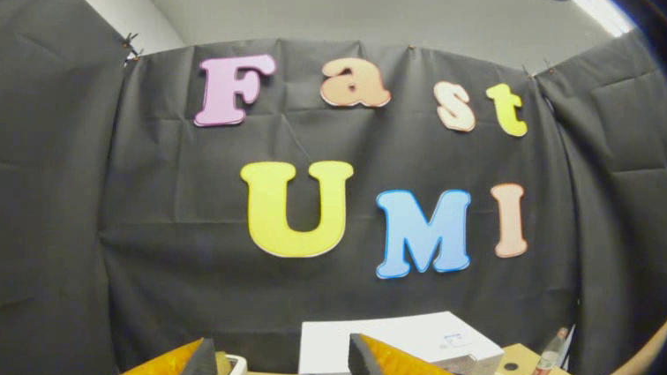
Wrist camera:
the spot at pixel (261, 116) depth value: 0.927m
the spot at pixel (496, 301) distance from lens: 0.890m
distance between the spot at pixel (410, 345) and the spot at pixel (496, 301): 0.624m
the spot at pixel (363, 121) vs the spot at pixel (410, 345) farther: the spot at pixel (363, 121)
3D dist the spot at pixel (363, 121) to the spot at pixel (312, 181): 0.314m
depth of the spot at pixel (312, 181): 0.895m
